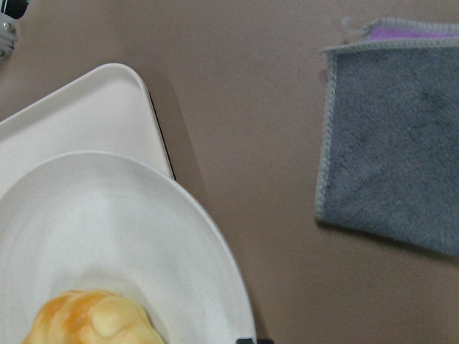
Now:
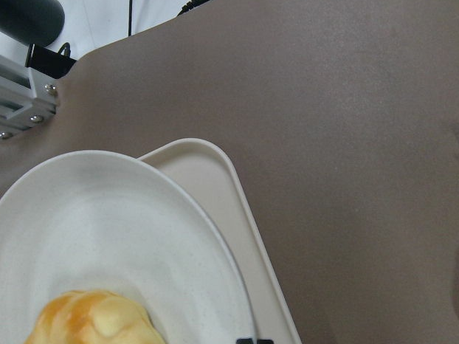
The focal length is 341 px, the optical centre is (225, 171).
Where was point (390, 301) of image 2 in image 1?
[258, 193]
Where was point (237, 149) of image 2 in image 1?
[153, 74]
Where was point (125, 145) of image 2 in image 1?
[67, 74]
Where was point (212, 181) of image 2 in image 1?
[131, 101]
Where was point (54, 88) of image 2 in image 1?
[13, 27]
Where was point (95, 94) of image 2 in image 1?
[46, 31]
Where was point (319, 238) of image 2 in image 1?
[210, 144]
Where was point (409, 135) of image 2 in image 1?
[284, 57]
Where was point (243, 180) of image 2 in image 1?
[156, 99]
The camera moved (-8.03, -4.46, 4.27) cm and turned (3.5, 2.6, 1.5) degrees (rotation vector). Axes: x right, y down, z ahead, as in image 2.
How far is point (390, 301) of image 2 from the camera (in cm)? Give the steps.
Same point in image 1: (258, 193)
Lens distortion: small
With the camera's turn undone = (258, 193) rotated by (-3.5, -2.6, -1.5) degrees = (243, 213)
Disparity in x = 243 - 390 = -147 px
Pixels from centre = 243 - 225 = 18 px
Depth = (focal length * move right - pixels from centre * move ahead) / disparity = (341 * (-8.03) - 18 * 4.27) / (-147) = (-2738.23 - 76.86) / (-147) = -2815.09 / (-147) = 19.2 cm
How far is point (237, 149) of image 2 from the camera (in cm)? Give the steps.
Same point in image 1: (153, 74)
Lens distortion: small
With the camera's turn undone = (153, 74) rotated by (-3.5, -2.6, -1.5) degrees = (136, 97)
Disparity in x = 136 - 237 = -101 px
Pixels from centre = 136 - 225 = -89 px
Depth = (focal length * move right - pixels from centre * move ahead) / disparity = (341 * (-8.03) - (-89) * 4.27) / (-101) = (-2738.23 - (-380.03)) / (-101) = -2358.2 / (-101) = 23.3 cm
